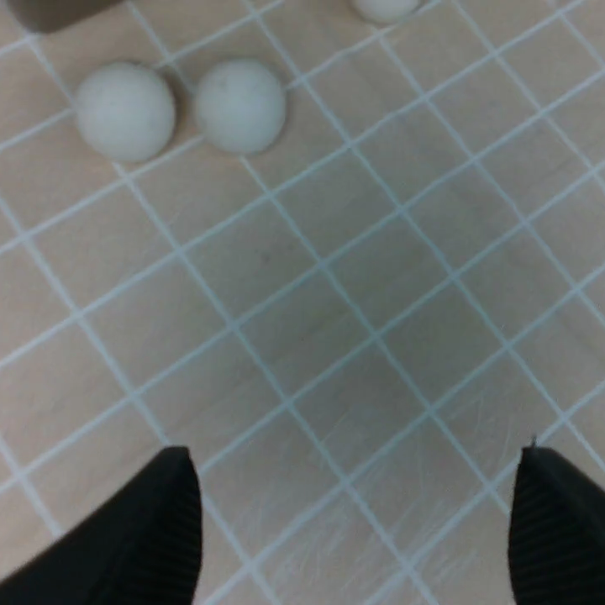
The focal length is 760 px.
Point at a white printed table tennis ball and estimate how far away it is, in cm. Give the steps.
Position in the image: (127, 116)
Edges: (77, 112), (176, 112)
Size in pixels = 176 − 77 = 99 px
True size ≈ 3.9 cm
Distance from the camera = focal length × true size / size in pixels = 760 × 3.9 / 99 = 29.9 cm
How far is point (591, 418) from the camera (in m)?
0.34
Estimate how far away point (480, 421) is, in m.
0.33
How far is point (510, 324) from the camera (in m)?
0.35
